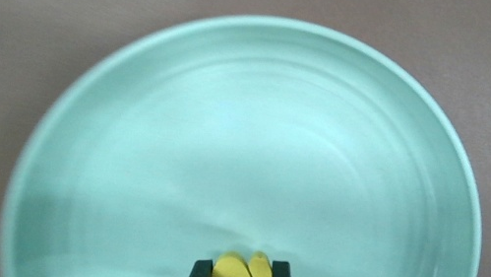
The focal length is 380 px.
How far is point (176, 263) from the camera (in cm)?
17.7
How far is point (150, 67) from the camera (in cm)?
15.0
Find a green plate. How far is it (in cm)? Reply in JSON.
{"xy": [80, 165], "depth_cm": 15.7}
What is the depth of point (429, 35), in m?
0.177
